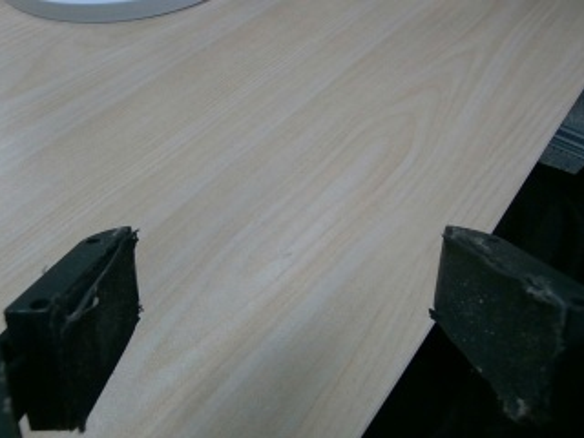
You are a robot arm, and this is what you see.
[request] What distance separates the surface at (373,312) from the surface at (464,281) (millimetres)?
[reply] 67
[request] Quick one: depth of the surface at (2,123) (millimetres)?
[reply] 194
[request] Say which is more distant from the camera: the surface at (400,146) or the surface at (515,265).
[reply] surface at (400,146)
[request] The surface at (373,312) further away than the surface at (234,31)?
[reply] No.
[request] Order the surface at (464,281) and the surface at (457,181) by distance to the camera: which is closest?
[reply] surface at (464,281)
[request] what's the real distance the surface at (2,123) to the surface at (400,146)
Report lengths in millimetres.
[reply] 208
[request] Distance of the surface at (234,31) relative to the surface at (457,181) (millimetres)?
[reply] 169
